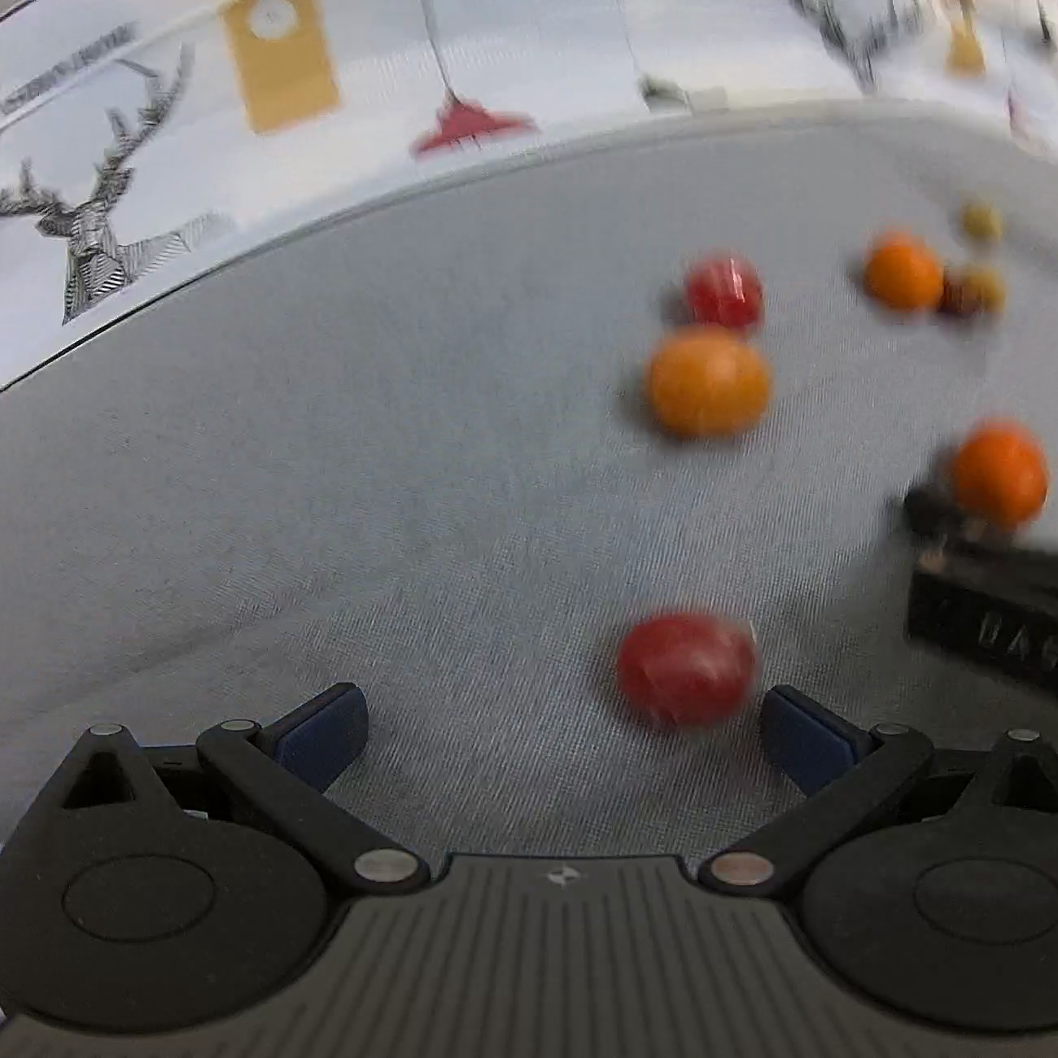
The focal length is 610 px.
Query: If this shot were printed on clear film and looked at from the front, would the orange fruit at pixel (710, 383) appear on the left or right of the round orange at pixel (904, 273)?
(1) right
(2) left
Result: (2)
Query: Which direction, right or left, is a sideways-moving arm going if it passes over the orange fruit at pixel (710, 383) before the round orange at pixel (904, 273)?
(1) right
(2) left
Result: (1)
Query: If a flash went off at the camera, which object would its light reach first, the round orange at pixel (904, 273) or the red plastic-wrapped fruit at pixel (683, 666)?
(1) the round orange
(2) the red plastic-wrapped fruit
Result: (2)
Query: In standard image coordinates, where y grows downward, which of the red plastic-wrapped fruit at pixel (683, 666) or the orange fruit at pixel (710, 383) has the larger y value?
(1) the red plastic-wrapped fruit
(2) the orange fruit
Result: (1)
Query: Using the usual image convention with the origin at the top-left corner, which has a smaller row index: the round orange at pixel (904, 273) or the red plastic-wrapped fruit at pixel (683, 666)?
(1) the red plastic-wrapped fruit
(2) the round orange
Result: (2)
